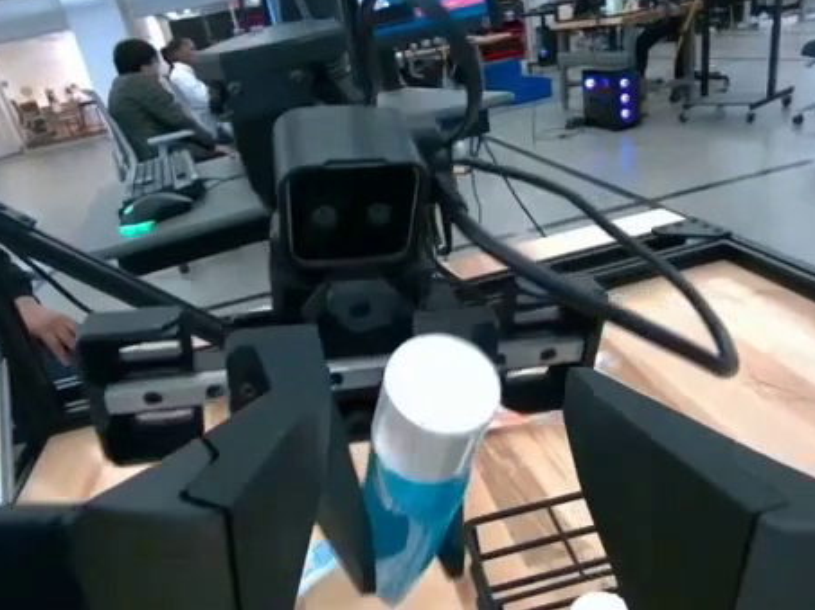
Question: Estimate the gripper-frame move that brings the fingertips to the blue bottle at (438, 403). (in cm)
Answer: 0.2 centimeters to the left, 0.4 centimeters down, 0.1 centimeters forward

